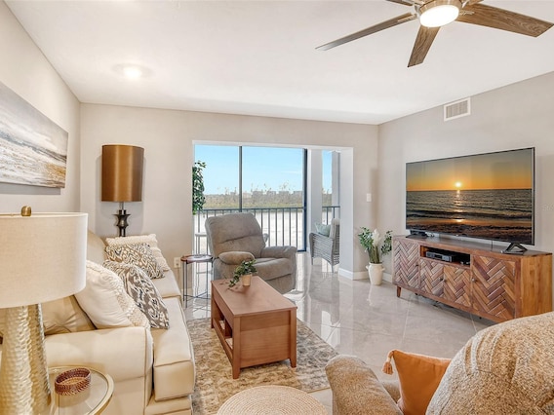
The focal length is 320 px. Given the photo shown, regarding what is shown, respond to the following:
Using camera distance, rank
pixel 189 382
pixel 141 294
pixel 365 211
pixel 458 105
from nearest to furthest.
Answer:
pixel 189 382 → pixel 141 294 → pixel 458 105 → pixel 365 211

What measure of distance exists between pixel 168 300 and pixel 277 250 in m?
1.76

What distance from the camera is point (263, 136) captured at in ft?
14.2

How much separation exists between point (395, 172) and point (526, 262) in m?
2.16

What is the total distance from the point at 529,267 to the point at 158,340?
117 inches

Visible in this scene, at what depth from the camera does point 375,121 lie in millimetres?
4741

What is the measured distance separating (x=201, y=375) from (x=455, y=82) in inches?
134

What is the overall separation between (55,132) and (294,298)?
3031 mm

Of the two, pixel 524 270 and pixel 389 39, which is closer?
pixel 389 39

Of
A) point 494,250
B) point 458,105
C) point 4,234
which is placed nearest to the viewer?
point 4,234

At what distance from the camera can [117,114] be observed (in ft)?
12.2

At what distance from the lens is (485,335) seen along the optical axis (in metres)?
0.66

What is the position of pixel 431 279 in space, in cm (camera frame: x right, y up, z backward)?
(168, -78, -355)

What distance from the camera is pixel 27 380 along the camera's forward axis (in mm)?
1007

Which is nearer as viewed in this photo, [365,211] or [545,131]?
[545,131]

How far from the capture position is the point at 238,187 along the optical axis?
21.2ft

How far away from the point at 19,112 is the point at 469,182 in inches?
152

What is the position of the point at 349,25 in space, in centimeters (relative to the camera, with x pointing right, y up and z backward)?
(46, 117, -207)

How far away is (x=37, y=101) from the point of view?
2208 mm

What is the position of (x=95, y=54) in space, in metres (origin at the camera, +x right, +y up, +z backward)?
(-1.38, 1.17, -2.37)

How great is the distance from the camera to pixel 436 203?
12.3 ft

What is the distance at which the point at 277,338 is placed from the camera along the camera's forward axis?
90.4 inches
